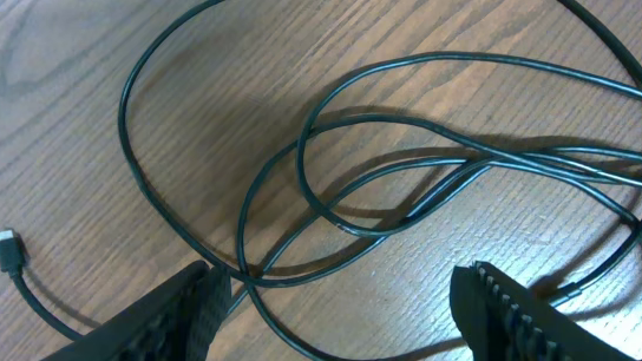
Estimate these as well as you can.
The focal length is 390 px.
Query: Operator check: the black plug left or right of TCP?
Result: left
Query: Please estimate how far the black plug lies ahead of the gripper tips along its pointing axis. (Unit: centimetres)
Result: 11.8 centimeters
